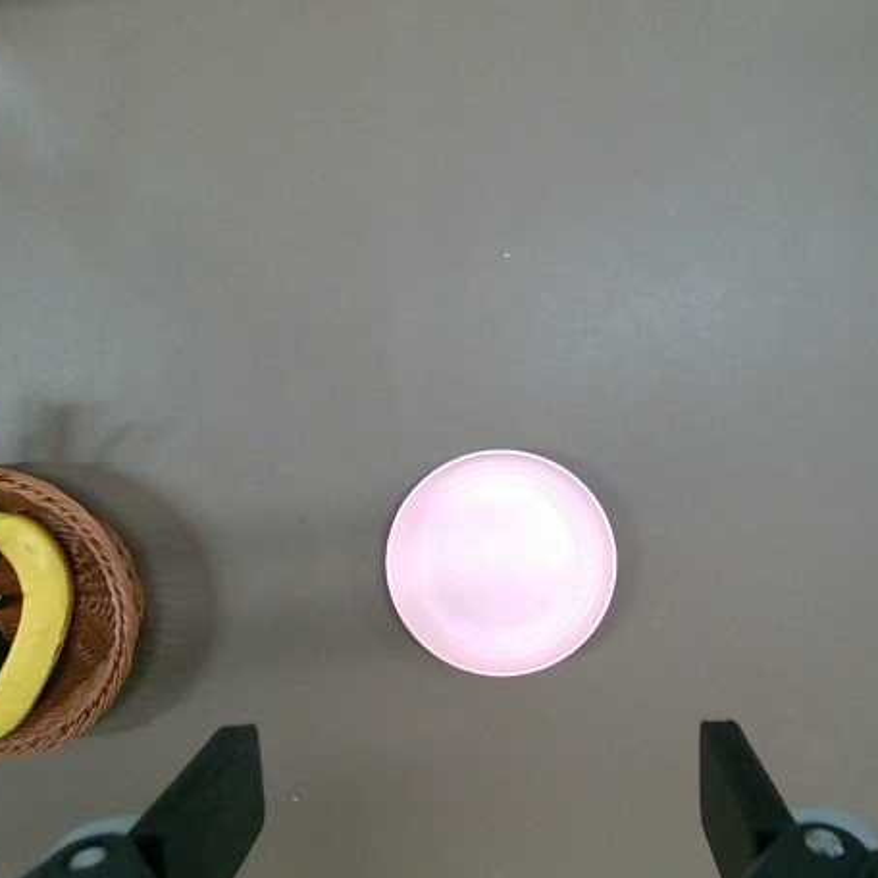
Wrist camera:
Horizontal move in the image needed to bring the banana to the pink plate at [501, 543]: right.
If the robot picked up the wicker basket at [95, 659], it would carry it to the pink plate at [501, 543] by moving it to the right in the frame.
